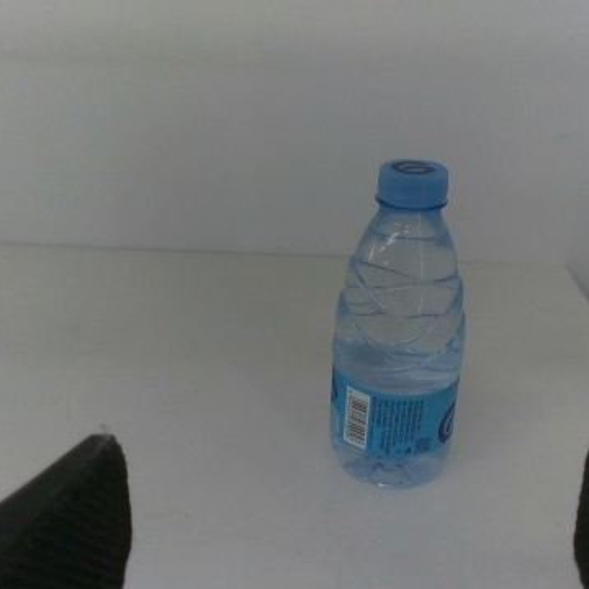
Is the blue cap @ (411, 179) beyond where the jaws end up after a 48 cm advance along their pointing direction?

No.

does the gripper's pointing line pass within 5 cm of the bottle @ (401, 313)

No.

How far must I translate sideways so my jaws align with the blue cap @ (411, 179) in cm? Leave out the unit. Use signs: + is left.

-3.6

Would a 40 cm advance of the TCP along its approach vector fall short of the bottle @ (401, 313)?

No.

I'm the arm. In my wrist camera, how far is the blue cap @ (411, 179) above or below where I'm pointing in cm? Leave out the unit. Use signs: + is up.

0.9

